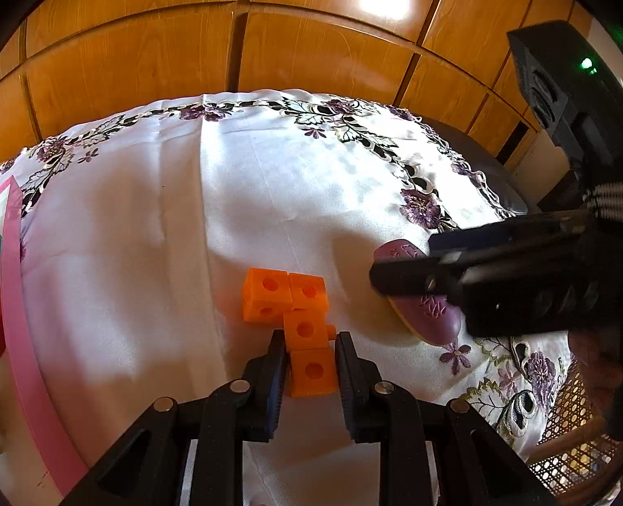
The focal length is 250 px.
[request] Judging by depth only, is the point at <97, 282> nearer to the viewer than the point at <141, 139>? Reply YES or NO.
[reply] YES
[request] Q: distance between the point at <97, 282> and the point at <101, 324>? No need to be exact. Say it as you would aloud.
[reply] Three centimetres
[request] I'd like to know the distance between the point at <236, 107> and the point at <141, 139>. No need to be exact. Say it as you would aloud.
[reply] Thirteen centimetres
[request] Now find how far the point at <280, 190> is from the point at <420, 74>. No need to be exact. Say it as you would aloud.
[reply] Fifty-five centimetres
